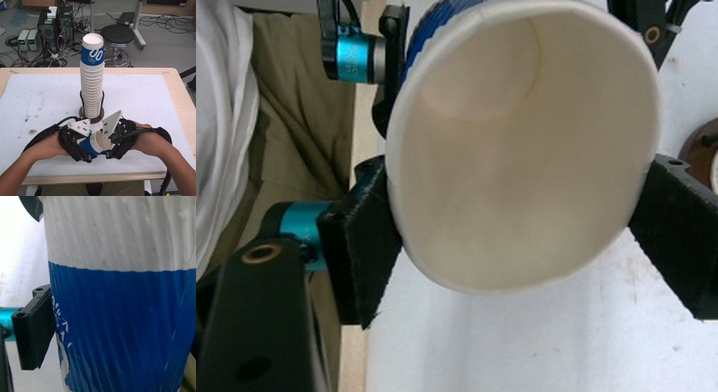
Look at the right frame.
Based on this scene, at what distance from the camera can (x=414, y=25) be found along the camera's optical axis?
240 millimetres

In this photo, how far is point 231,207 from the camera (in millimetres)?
279

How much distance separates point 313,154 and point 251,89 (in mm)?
65

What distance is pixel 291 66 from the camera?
321mm

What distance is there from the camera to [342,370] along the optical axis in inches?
7.93

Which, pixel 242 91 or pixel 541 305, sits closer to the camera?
pixel 541 305

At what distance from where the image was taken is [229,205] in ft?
0.908

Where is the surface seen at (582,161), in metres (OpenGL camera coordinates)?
(0.037, 0.010, -0.103)

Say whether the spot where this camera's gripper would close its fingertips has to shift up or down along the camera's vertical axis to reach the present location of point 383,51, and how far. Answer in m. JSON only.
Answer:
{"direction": "up", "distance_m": 0.050}

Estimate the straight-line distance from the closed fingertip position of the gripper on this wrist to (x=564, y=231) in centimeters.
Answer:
1.5

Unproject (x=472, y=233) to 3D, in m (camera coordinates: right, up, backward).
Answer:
(0.005, -0.011, -0.108)

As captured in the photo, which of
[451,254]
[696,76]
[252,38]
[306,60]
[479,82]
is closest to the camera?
[451,254]

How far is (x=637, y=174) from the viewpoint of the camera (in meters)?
0.089

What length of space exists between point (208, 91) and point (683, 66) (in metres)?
0.348

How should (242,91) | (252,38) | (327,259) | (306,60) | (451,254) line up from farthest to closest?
(306,60)
(252,38)
(242,91)
(451,254)
(327,259)

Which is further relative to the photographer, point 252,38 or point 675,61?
point 252,38

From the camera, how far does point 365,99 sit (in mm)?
232

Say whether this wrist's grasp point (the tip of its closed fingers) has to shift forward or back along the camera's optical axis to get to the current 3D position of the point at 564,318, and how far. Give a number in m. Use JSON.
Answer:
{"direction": "forward", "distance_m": 0.103}

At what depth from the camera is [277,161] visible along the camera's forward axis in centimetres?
28.9

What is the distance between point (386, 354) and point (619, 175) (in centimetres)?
16.9

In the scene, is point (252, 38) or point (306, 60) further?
point (306, 60)

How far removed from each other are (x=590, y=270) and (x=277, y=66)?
30.3 cm

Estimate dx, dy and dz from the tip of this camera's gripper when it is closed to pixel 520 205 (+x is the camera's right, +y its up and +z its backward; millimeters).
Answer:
(1, 3, -3)

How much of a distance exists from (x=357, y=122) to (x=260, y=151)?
0.109m

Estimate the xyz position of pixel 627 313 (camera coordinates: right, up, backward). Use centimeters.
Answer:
(10.9, -7.5, -21.8)

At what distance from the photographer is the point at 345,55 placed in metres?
0.110

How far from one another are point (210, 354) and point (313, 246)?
0.088 ft
